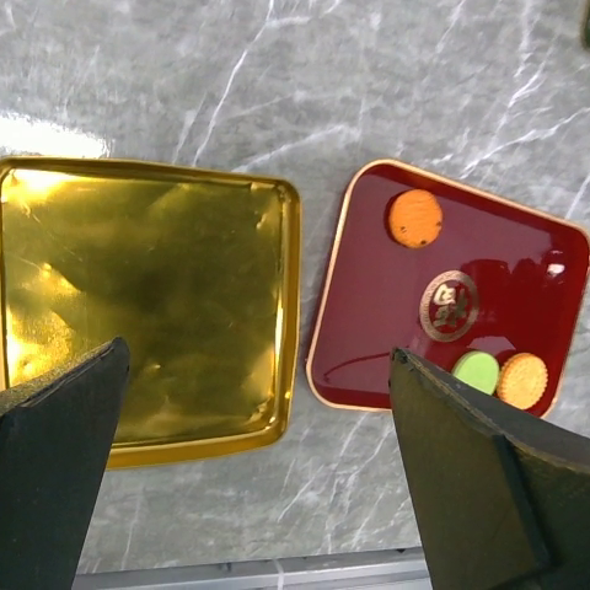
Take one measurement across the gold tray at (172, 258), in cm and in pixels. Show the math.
Real size ≈ 18.1 cm
Edges: (134, 464), (142, 162)
Size in pixels = √((142 − 134)² + (464 − 162)²) = 302 px
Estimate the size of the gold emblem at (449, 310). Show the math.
Real size ≈ 5.4 cm
Edges: (449, 272), (449, 341)
Size in pixels = 341 − 272 = 69 px
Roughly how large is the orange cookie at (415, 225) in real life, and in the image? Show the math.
Real size ≈ 4.0 cm
Edges: (415, 189), (415, 247)
Size in pixels = 247 − 189 = 58 px
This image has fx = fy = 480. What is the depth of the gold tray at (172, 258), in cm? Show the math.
Distance from the camera = focal length × real size ÷ size in pixels = 480 × 18.1 ÷ 302 = 28.8 cm
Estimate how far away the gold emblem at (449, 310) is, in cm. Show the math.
Distance from the camera = focal length × real size ÷ size in pixels = 480 × 5.4 ÷ 69 = 37.6 cm
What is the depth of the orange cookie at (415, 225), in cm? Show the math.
Distance from the camera = focal length × real size ÷ size in pixels = 480 × 4.0 ÷ 58 = 33.1 cm
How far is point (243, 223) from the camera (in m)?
0.301
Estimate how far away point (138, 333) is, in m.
0.289
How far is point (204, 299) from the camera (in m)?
0.300
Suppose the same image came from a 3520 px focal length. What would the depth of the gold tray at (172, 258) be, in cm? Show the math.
Distance from the camera = focal length × real size ÷ size in pixels = 3520 × 18.1 ÷ 302 = 211.0 cm
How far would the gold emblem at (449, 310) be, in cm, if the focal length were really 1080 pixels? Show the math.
Distance from the camera = focal length × real size ÷ size in pixels = 1080 × 5.4 ÷ 69 = 84.5 cm
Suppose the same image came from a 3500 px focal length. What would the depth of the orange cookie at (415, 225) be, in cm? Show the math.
Distance from the camera = focal length × real size ÷ size in pixels = 3500 × 4.0 ÷ 58 = 241.4 cm
